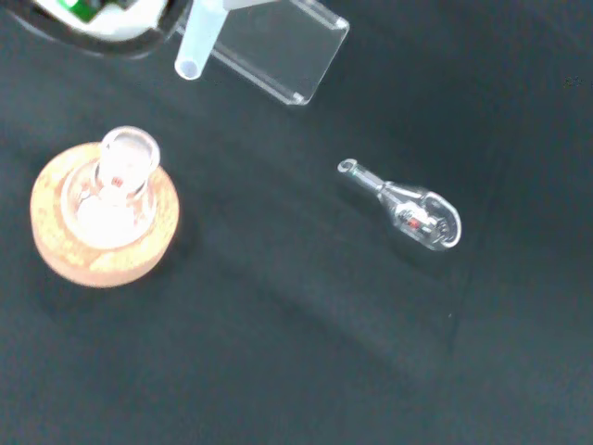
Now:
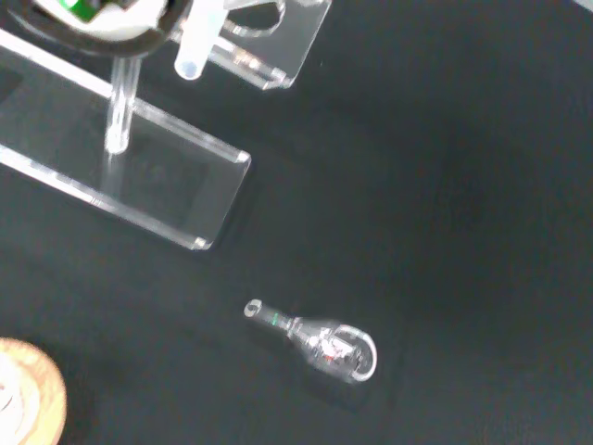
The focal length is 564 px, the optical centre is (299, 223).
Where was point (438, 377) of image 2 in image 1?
[515, 260]
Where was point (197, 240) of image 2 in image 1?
[295, 96]
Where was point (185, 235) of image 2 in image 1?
[284, 89]
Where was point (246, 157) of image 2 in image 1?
[345, 24]
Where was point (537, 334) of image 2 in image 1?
out of view
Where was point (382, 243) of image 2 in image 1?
[469, 129]
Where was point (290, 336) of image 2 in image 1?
[380, 197]
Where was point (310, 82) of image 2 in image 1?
out of view
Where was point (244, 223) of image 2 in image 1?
[339, 88]
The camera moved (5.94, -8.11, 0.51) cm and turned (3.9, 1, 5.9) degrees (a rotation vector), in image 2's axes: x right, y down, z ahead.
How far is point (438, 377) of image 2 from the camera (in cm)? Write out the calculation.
In image 1: (515, 260)
Lens distortion: small
Without the rotation = (515, 260) rotated by (-3.9, -1, -5.9) degrees = (510, 276)
Shift in y = 276 − 377 = -101 px
Pixels from centre = 276 − 223 = 53 px
Depth = (focal length × move down − pixels from centre × move ahead) ÷ shift = (564 × (-8.11) − 53 × 0.51) ÷ (-101) = (-4574.04 − 27.03) ÷ (-101) = -4601.07 ÷ (-101) = 45.6 cm
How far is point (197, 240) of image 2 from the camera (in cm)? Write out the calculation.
In image 1: (295, 96)
Lens distortion: small
Without the rotation = (295, 96) rotated by (-3.9, -1, -5.9) degrees = (274, 137)
Shift in y = 137 − 240 = -103 px
Pixels from centre = 137 − 223 = -86 px
Depth = (focal length × move down − pixels from centre × move ahead) ÷ shift = (564 × (-8.11) − (-86) × 0.51) ÷ (-103) = (-4574.04 − (-43.86)) ÷ (-103) = -4530.18 ÷ (-103) = 44.0 cm
